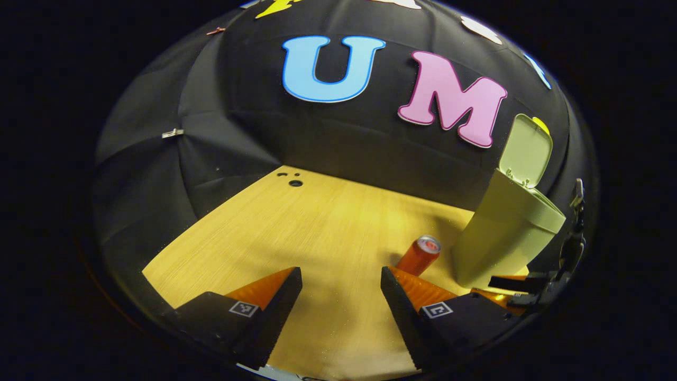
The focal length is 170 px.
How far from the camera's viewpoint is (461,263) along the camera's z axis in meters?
0.32

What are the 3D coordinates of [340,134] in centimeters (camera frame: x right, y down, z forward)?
(0.9, -24.3, 57.5)

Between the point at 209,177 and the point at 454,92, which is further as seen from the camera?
the point at 209,177

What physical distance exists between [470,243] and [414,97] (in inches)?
19.99

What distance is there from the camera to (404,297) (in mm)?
90

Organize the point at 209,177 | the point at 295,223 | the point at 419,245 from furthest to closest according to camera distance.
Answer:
the point at 209,177
the point at 295,223
the point at 419,245

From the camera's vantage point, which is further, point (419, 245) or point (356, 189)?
point (356, 189)

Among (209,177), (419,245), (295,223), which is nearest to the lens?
(419,245)

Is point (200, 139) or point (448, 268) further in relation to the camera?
point (200, 139)

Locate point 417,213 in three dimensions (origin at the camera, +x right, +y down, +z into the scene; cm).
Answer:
(29.0, 8.0, 57.0)

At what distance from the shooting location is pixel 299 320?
20.5 cm

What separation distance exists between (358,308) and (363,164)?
1.760ft

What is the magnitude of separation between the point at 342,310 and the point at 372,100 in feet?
2.08

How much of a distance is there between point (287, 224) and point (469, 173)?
0.66 m

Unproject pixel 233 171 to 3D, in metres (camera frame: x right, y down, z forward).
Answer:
(-0.486, -0.119, 0.673)

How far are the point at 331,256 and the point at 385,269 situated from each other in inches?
9.38

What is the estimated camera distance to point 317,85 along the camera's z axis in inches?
17.97

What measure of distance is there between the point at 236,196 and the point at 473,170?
0.85 metres

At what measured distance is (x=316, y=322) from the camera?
209 mm

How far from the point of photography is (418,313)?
67 millimetres

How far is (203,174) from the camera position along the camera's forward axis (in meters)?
0.57

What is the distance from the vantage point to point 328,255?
1.171 feet

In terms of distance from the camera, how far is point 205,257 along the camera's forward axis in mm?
261
